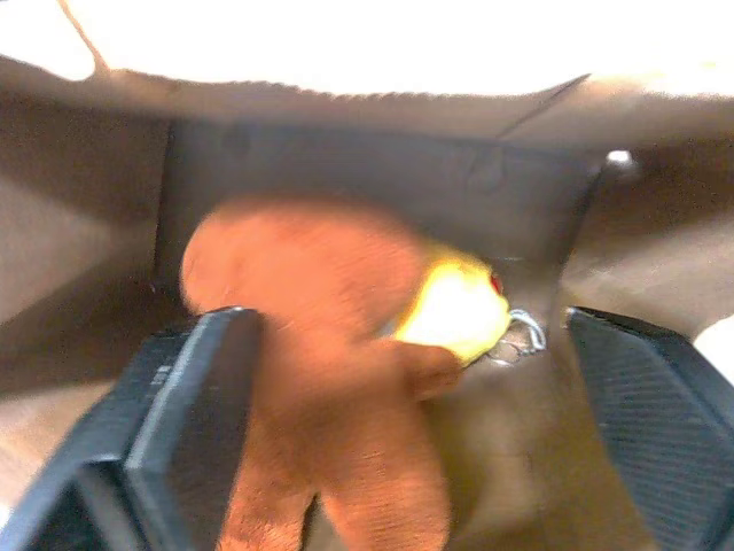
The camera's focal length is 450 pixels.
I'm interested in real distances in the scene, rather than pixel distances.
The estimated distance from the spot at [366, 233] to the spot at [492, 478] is 9 cm.
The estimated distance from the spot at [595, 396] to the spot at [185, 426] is 8 cm.
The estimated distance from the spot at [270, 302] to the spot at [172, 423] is 5 cm.
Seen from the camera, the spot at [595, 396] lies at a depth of 9 cm.
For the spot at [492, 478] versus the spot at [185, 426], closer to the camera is the spot at [185, 426].
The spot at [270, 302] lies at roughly 11 cm from the camera.
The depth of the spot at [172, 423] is 6 cm.
